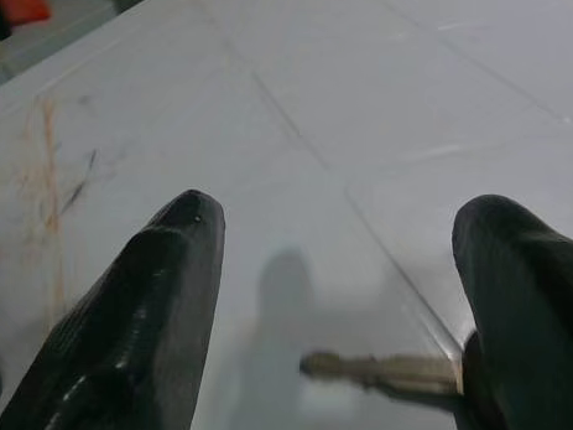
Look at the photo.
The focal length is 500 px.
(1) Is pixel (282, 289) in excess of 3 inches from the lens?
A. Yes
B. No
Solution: A
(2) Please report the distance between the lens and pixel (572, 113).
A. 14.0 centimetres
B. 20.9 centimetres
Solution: B
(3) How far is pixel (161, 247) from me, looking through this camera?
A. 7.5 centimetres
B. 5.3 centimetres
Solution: A
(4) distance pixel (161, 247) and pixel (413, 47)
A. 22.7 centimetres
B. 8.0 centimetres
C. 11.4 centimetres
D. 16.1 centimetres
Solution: A
